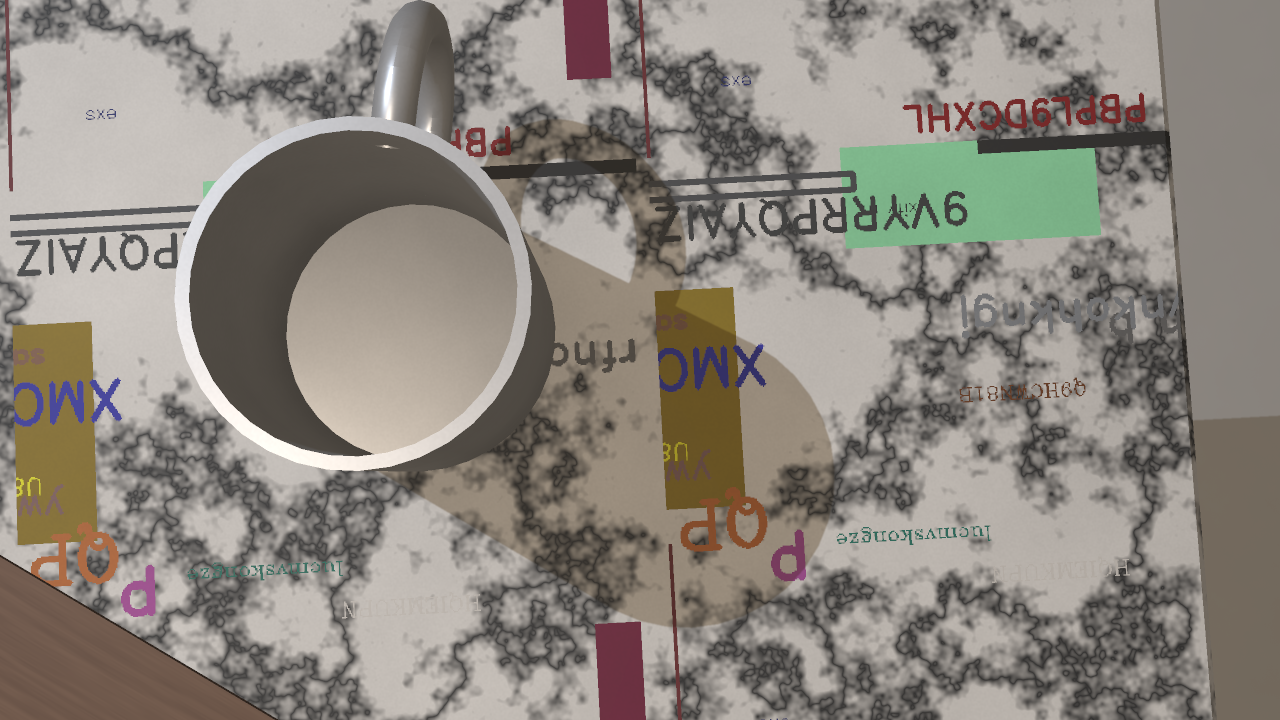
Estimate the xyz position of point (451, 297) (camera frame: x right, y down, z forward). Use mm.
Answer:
(-50, -17, 405)

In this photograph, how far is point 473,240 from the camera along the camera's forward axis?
0.406m

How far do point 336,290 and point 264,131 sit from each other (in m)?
0.049

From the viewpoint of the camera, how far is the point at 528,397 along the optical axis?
37.9 cm

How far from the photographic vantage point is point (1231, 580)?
4.293ft

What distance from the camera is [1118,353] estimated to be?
408mm

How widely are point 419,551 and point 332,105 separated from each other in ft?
0.403

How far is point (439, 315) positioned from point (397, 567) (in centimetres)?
6.8

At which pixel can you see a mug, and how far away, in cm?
(367,282), 40.5 cm

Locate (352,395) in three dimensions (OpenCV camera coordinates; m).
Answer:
(-0.076, 0.009, 0.403)

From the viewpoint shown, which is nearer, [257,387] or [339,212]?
[257,387]

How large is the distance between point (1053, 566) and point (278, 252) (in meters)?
0.217

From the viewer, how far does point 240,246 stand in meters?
0.345

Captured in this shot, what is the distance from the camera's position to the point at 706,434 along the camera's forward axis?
0.406 m

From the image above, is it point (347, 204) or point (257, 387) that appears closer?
point (257, 387)

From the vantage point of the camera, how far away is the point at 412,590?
1.322 ft

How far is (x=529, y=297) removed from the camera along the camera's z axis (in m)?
0.316

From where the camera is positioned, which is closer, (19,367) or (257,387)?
(257,387)
